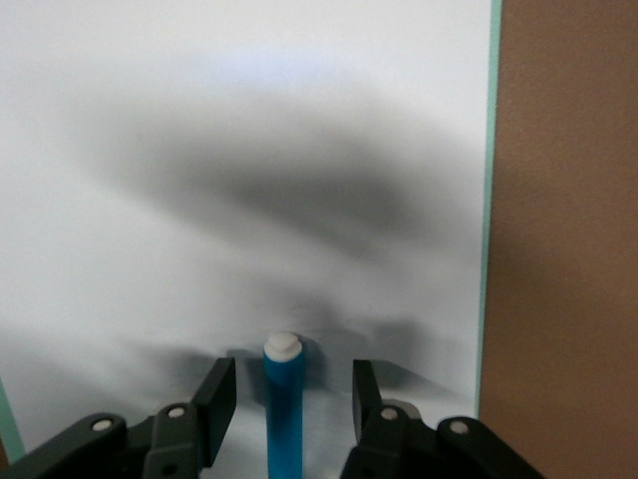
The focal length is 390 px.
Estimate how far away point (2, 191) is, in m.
0.150
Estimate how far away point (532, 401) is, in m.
0.168
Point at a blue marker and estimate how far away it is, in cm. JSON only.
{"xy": [282, 403], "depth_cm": 15.3}
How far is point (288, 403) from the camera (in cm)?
15.3
